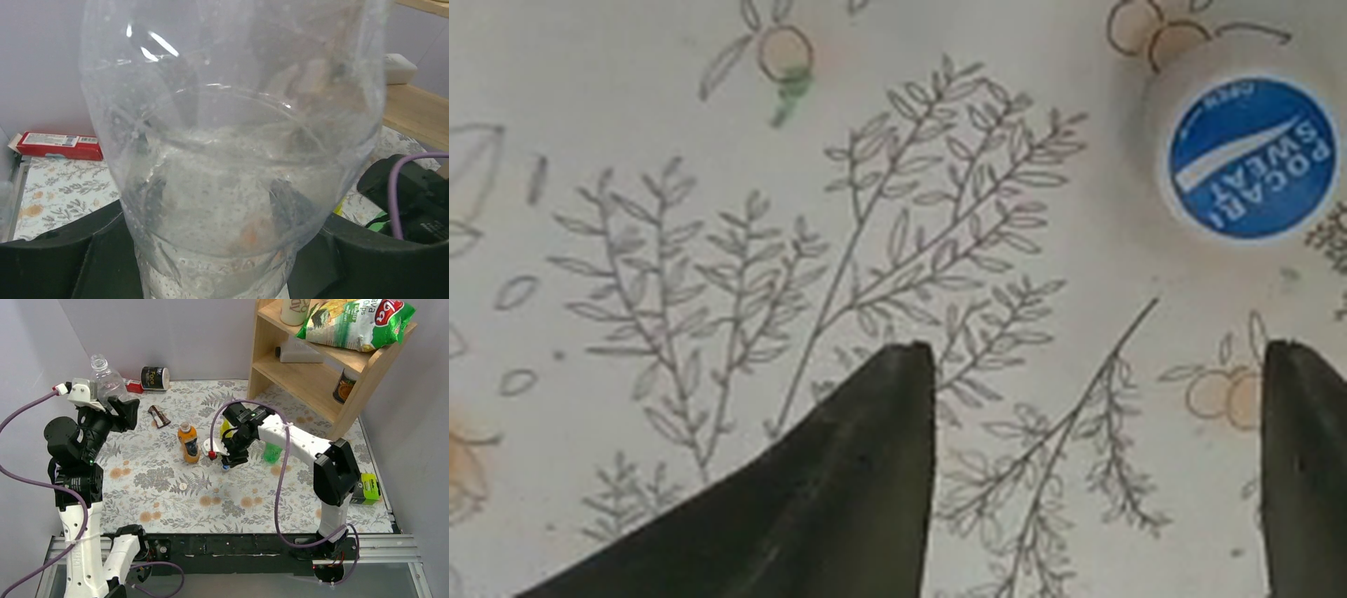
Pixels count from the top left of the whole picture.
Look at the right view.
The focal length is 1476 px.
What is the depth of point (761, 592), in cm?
8.4
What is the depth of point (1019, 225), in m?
0.230
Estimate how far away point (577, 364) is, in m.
0.231
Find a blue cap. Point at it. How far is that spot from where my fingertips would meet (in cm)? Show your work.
Where the fingertips would meet: at (1095, 377), depth ≈ 14.9 cm
Blue cap: at (1248, 155), depth ≈ 21.2 cm
Forward = object depth - fingertip depth = 21.2 - 14.9 = 6.3 cm
Right of the fingertips ≈ 2.1 cm
Down from the fingertips ≈ -2.4 cm
Straight-line distance = √(forward² + right² + down²) = √(6.3² + 2.1² + (-2.4)²) = 7.1 cm
